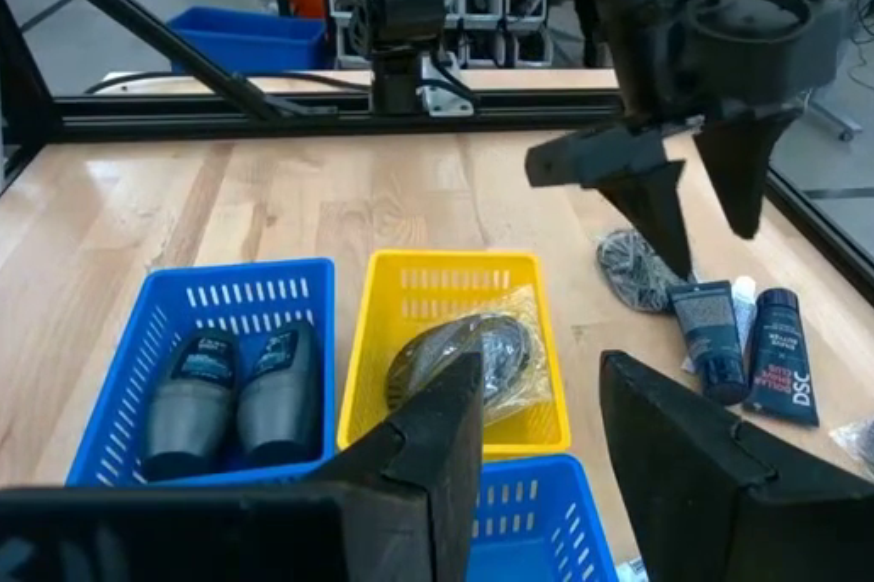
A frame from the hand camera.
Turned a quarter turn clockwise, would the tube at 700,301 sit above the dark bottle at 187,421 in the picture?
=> no
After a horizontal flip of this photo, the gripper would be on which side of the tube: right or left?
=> right
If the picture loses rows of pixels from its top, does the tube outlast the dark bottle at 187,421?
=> no
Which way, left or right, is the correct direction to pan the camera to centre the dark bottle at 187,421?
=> left
